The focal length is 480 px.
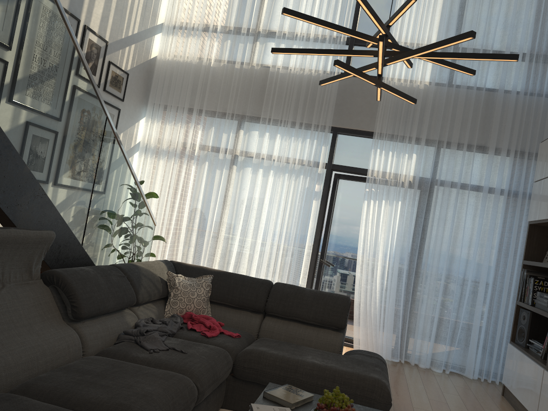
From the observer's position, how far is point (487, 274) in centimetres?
501

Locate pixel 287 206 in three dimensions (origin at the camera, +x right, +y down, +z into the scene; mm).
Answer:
(159, 13, 5643)

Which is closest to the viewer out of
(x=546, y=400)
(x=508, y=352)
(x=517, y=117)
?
(x=546, y=400)

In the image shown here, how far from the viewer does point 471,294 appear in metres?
5.14

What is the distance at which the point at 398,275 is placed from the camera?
5231 millimetres

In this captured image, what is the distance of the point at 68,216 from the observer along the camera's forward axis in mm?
3041

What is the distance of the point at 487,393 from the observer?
458 cm

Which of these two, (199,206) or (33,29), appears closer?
(33,29)

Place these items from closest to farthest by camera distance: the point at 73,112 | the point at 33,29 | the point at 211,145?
1. the point at 33,29
2. the point at 73,112
3. the point at 211,145

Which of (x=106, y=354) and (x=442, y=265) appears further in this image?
(x=442, y=265)

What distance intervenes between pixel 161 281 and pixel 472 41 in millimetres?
4122

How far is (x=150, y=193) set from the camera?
18.3 feet

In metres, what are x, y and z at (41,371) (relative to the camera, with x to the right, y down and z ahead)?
(-1.09, 0.78, 2.24)

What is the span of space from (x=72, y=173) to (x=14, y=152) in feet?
1.83

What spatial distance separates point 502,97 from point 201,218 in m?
3.61

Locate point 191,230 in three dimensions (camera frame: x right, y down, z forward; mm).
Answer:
(-1005, 309, 5828)

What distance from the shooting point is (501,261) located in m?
5.01

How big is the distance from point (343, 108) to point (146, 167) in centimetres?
249

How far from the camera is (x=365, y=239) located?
5.17 m

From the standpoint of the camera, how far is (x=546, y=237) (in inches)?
182

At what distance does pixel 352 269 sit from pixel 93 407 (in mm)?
4157

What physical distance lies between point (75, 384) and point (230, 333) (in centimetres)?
147

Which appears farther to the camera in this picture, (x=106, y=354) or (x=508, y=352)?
(x=508, y=352)
